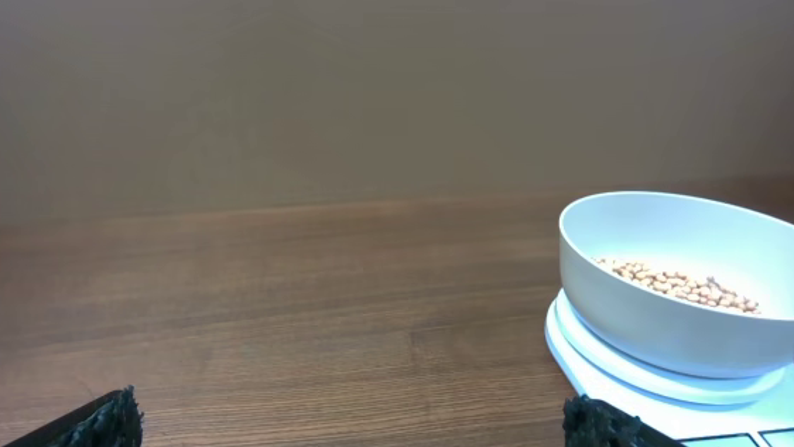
Q1. For the hand to aim right at the white scale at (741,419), up or down according to its camera?
A1. down

Q2. How far does the white bowl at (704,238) sit from the gripper fingertips? A rough figure will do.
A2. 37 centimetres

Q3. Which way should the end effector shift to line up with the white scale, left or right?
A3. right

